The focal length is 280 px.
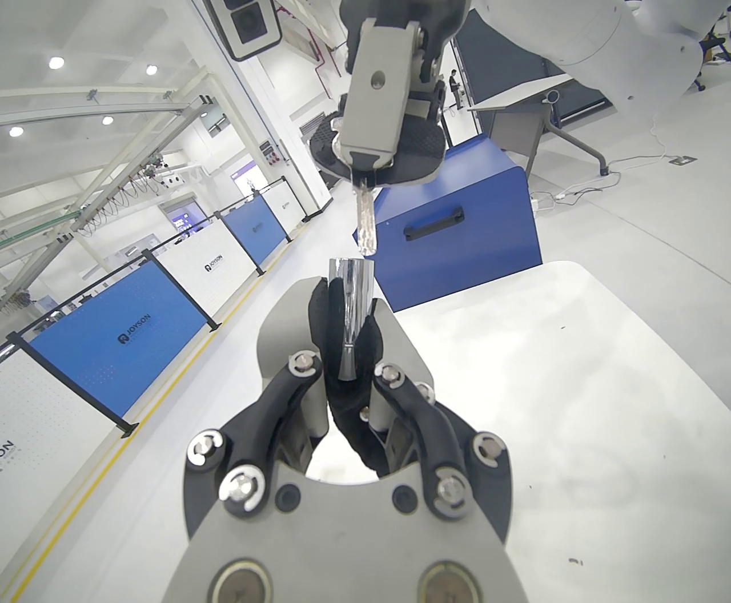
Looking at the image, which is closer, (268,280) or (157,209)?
(268,280)

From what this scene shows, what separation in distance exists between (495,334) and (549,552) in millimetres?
335

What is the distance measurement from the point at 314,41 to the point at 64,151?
528.8 centimetres

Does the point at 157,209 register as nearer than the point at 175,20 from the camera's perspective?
No

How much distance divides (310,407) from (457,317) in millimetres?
576

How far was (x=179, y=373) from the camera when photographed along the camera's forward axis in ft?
9.953

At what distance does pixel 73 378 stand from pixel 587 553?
11.617ft

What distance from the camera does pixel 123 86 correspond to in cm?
378.4

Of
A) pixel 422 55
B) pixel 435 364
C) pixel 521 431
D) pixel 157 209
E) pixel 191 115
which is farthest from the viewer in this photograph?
pixel 157 209

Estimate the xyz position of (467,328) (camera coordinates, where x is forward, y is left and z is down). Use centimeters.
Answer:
(56.2, -24.3, 4.5)

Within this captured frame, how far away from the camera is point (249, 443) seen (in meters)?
0.067

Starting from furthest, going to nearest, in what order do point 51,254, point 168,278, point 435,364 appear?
point 51,254, point 168,278, point 435,364

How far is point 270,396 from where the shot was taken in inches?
3.01

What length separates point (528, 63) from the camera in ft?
9.940

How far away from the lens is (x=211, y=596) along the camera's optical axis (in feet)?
0.147

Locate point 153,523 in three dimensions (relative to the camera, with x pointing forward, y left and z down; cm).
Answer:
(139.5, 107.5, 118.9)

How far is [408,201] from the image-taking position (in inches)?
29.38

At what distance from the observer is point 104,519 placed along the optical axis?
63.24 inches

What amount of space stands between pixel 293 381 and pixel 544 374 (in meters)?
0.454

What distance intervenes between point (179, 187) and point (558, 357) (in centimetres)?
689.7

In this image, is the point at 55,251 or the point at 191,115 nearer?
the point at 55,251

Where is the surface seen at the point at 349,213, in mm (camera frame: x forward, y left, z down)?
(4991, -1, -1705)

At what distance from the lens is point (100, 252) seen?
4.495 metres
